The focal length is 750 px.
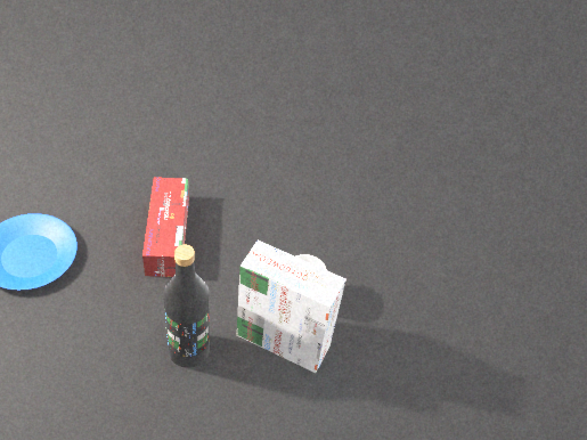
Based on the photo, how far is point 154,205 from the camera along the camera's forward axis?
1521mm

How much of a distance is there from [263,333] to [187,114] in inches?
25.88

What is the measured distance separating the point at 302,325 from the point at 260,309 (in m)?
0.082

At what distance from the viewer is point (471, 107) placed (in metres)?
1.903

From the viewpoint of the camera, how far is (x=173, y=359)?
1370 millimetres

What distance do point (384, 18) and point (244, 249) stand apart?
2.996ft

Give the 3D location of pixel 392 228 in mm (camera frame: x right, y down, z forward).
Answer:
(215, 19, 1627)

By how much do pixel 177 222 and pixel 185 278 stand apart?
12.62 inches

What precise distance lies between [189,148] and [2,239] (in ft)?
1.494

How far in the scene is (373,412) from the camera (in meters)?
1.350

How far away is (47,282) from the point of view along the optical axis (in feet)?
4.727

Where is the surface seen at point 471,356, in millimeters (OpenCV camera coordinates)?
(341, 261, 1441)

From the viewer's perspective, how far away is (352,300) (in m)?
1.499

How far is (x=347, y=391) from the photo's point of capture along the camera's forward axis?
4.500ft

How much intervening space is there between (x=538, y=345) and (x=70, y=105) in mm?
1179

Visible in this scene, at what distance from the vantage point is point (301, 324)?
4.243ft

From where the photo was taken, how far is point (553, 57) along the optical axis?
2.066 m

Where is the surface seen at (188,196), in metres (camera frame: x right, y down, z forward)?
(-0.225, -0.050, 1.612)
